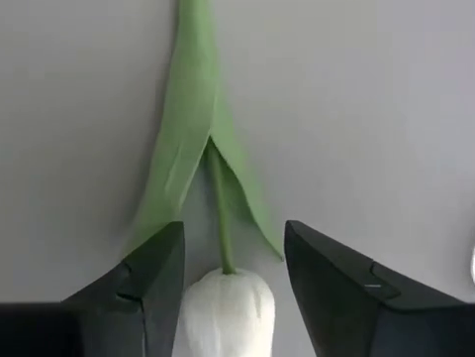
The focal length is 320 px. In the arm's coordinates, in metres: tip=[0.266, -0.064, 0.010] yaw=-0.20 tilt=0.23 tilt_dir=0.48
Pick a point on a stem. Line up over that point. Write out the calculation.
Stem: at (215, 159)
Where the gripper would land: (225, 221)
Offset right in the image ≈ -0.005 m
Offset up in the image ≈ 0.024 m
Image right, in the arm's axes = (cos(yaw), sin(yaw)) = (cos(-0.20), sin(-0.20)) = (0.980, -0.199)
Image up, in the arm's axes = (-sin(yaw), cos(yaw)) = (0.199, 0.980)
Move = offset right * image right + offset up * image up = -0.005 * (0.980, -0.199) + 0.024 * (0.199, 0.980) = (0.000, 0.025) m
Target = tip + move = (0.266, -0.064) + (0.000, 0.025) = (0.266, -0.039) m
Distance to move = sqrt(0.000^2 + 0.025^2) = 0.025 m
Lined up already (within 0.02 m)? 0.025 >= 0.02, so no
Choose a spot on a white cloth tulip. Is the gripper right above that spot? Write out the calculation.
White cloth tulip: at (228, 305)
Where the gripper would land: (225, 221)
Offset right in the image ≈ -0.003 m
Offset up in the image ≈ -0.027 m
Image right, in the arm's axes = (cos(yaw), sin(yaw)) = (cos(-0.20), sin(-0.20)) = (0.980, -0.199)
Image up, in the arm's axes = (-sin(yaw), cos(yaw)) = (0.199, 0.980)
Move = offset right * image right + offset up * image up = -0.003 * (0.980, -0.199) + (-0.027) * (0.199, 0.980) = (-0.008, -0.026) m
Target = tip + move = (0.266, -0.064) + (-0.008, -0.026) = (0.258, -0.090) m
Distance to move = sqrt((-0.008)^2 + (-0.026)^2) = 0.027 m
Lined up (within 0.02 m)? 0.027 >= 0.02, so no
